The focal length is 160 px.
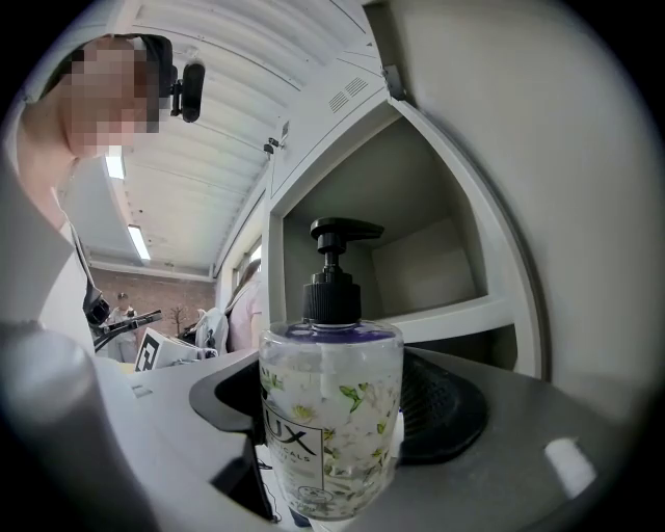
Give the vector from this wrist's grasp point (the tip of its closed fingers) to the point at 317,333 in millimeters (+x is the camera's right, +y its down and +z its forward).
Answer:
(-1, -19, -29)

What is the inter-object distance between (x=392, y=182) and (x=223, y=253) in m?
3.709

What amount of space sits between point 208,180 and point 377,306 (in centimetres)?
228.3

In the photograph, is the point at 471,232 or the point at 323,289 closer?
the point at 323,289

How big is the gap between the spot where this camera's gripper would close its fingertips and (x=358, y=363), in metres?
0.045

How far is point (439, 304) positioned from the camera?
1.280ft

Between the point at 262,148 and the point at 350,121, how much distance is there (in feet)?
5.807

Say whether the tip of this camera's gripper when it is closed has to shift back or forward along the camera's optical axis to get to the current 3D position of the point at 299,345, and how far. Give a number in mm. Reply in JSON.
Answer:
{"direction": "back", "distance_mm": 39}

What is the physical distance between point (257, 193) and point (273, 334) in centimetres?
205.8

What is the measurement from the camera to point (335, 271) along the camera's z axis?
0.090 metres

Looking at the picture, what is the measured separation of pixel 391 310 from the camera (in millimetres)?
497

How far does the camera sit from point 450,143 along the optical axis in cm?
7.0

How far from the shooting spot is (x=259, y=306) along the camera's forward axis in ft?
1.474

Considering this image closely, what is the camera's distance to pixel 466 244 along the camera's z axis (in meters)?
0.302

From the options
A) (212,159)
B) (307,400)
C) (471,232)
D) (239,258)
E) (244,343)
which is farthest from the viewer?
(239,258)

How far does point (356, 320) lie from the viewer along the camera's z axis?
0.284 ft

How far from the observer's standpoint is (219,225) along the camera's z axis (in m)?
2.364

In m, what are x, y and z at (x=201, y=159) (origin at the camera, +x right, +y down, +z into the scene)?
(-1.427, -1.164, 1.199)

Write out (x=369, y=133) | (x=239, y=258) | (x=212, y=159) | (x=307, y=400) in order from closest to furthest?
(x=307, y=400)
(x=369, y=133)
(x=212, y=159)
(x=239, y=258)

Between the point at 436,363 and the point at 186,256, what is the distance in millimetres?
4599

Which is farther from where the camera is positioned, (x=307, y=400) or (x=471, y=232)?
(x=471, y=232)

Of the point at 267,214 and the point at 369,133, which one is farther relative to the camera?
the point at 267,214

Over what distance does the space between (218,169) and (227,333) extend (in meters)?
1.918

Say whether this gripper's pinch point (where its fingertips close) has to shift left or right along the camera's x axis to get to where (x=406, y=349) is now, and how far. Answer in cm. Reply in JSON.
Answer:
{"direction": "right", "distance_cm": 5.3}

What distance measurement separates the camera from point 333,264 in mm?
92

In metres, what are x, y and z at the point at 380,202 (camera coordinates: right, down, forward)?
(0.101, -0.137, 0.310)

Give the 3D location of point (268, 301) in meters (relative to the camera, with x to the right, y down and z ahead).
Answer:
(-0.092, 0.050, 0.211)
